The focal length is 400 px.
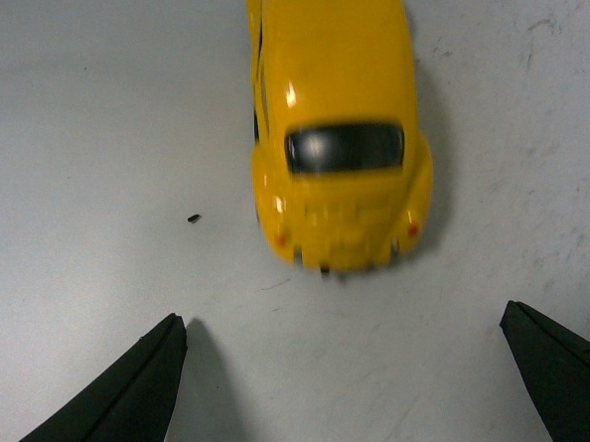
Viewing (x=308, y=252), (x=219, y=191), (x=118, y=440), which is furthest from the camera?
(x=219, y=191)

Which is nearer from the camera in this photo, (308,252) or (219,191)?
(308,252)

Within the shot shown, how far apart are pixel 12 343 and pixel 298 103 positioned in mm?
93

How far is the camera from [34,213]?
0.358 feet

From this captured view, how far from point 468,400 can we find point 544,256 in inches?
1.79

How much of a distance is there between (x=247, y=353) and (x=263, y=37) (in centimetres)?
7.5

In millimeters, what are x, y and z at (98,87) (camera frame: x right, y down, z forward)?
(-60, -41, 121)

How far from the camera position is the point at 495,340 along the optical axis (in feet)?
0.33

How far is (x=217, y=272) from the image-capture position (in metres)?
0.10

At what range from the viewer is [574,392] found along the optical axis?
0.07m

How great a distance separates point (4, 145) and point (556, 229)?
0.532 feet

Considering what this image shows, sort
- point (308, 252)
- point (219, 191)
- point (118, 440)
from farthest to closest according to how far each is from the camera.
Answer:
point (219, 191) → point (308, 252) → point (118, 440)

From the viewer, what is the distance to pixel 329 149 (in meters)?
0.08

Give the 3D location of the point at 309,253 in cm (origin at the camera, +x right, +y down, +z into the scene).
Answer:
(0.3, 0.8, 9.0)

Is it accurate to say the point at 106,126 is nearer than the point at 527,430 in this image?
No

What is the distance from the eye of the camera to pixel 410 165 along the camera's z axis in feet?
0.28

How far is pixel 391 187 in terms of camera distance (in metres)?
0.08

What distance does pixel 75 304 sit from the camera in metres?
0.10

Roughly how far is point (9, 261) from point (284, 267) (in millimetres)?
74

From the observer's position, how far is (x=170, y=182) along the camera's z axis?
0.11 m

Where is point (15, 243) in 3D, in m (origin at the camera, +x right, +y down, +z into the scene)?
(-0.076, 0.006, 0.107)

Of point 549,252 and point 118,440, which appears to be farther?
point 549,252

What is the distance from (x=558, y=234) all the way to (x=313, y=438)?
0.09 metres
